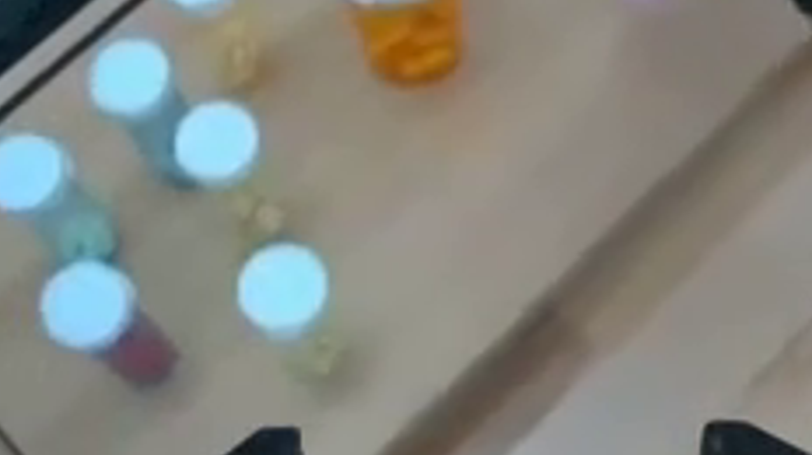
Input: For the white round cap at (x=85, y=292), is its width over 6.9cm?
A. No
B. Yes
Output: A
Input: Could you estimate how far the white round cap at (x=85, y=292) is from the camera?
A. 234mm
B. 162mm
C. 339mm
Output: C
